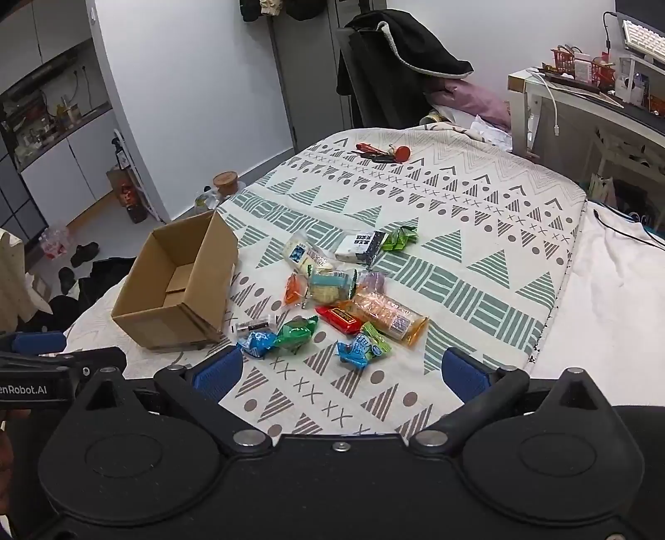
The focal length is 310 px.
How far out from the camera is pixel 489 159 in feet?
2.096

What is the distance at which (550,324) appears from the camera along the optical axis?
0.348m

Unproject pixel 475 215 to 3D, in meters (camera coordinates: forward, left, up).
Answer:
(0.509, -0.237, 0.103)

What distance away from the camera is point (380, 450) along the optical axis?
5.4 centimetres

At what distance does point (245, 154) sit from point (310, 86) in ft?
1.760

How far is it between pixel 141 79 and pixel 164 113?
0.735 feet

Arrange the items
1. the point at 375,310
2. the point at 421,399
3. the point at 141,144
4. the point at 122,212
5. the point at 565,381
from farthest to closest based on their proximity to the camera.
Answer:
the point at 122,212
the point at 141,144
the point at 375,310
the point at 421,399
the point at 565,381

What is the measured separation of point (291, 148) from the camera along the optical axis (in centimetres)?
185.5

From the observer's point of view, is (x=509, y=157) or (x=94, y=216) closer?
(x=509, y=157)

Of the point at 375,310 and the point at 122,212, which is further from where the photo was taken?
the point at 122,212

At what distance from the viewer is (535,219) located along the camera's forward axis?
48.1 cm

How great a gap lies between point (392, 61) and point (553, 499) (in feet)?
3.402

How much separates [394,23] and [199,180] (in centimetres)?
122.9

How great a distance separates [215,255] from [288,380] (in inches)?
8.48

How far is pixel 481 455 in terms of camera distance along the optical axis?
0.156ft

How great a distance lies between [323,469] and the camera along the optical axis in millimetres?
48

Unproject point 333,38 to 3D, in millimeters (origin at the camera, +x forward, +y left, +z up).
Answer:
(1167, 37, 1120)

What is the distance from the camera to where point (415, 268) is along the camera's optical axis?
0.445m

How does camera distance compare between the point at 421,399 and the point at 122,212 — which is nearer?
the point at 421,399

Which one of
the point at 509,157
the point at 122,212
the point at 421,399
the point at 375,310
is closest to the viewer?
the point at 421,399

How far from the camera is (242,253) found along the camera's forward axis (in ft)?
1.813

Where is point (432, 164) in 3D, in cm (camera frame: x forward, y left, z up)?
(66.8, -21.1, 25.3)

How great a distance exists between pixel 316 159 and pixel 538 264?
58.1 centimetres
